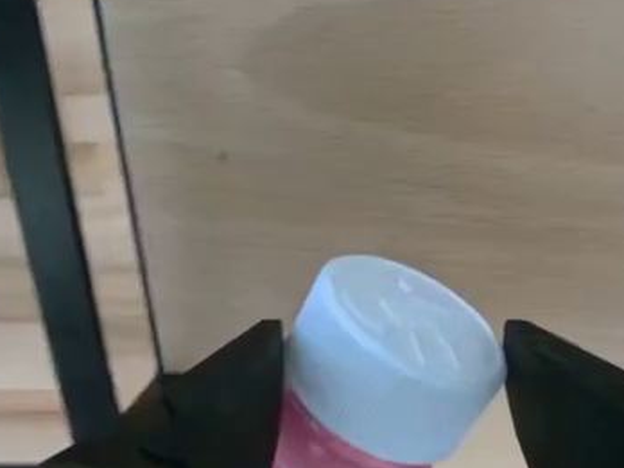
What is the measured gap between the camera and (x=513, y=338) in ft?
0.32

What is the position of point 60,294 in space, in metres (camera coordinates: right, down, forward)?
(-0.045, 0.011, 0.107)

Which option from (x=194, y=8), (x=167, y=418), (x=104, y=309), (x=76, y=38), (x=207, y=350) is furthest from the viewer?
(x=104, y=309)

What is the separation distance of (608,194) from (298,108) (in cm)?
6.5

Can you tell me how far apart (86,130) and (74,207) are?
209mm

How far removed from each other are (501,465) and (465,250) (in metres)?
0.22

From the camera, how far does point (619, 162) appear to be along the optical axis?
11.1 centimetres

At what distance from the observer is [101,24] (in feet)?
0.41

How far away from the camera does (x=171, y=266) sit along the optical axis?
0.14 m

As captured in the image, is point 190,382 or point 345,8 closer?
point 190,382

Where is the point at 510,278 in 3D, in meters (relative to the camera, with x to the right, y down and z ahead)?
(0.042, 0.010, 0.121)

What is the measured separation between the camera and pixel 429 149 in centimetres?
11.8

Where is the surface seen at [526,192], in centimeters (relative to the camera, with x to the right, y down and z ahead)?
(4.4, -0.8, 11.6)

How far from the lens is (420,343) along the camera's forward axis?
0.322 feet

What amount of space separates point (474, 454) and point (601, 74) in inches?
9.61

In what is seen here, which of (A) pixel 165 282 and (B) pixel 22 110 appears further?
(A) pixel 165 282

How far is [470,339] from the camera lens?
10.3 centimetres

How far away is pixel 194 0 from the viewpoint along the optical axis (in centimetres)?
12.0

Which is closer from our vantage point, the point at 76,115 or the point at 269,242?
the point at 269,242

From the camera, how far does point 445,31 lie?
0.11 m

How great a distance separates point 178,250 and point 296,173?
0.03 m

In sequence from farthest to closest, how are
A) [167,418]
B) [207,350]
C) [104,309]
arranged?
[104,309]
[207,350]
[167,418]

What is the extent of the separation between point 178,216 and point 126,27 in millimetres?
41
